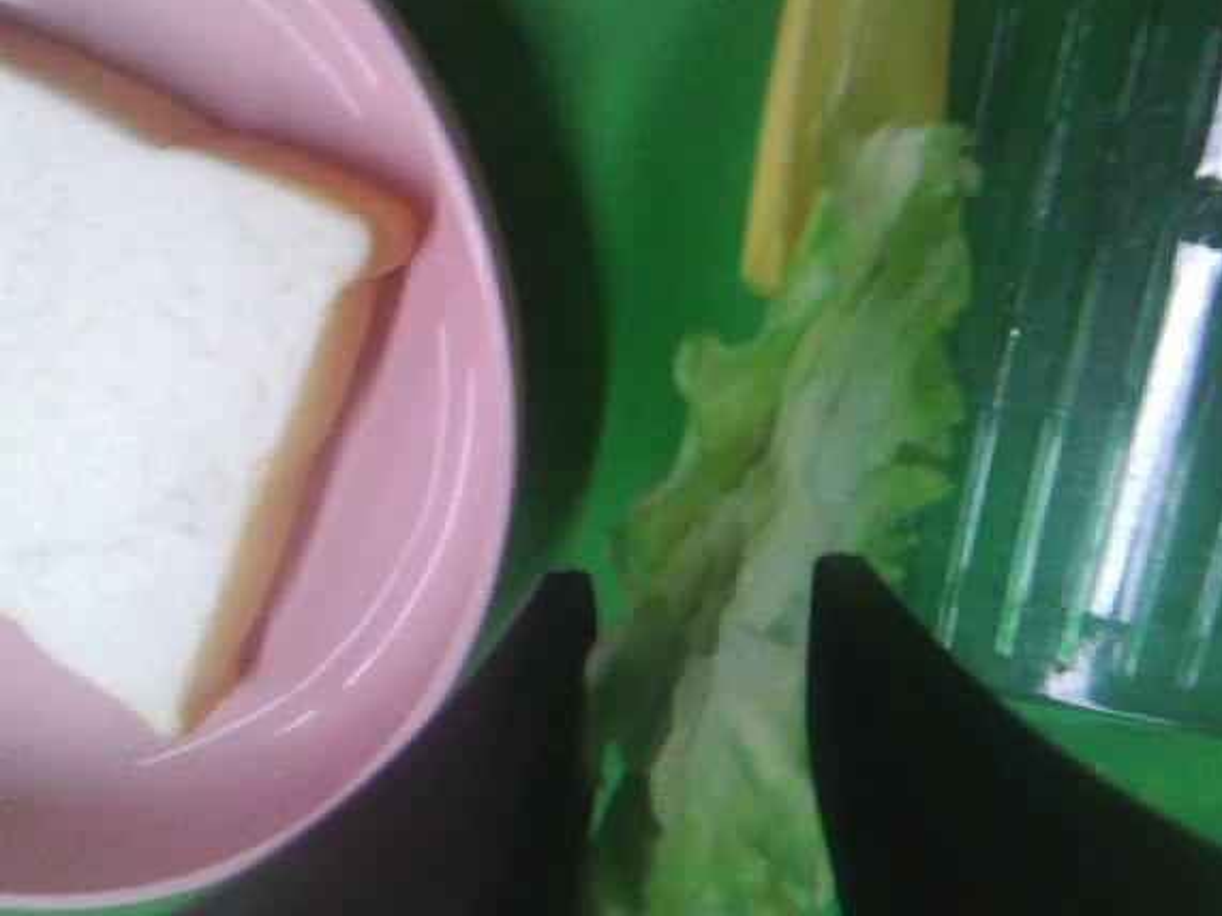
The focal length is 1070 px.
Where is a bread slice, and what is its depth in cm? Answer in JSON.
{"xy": [193, 264], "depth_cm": 17.7}
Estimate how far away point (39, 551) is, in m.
0.192
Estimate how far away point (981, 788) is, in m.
0.074
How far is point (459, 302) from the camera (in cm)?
18.1
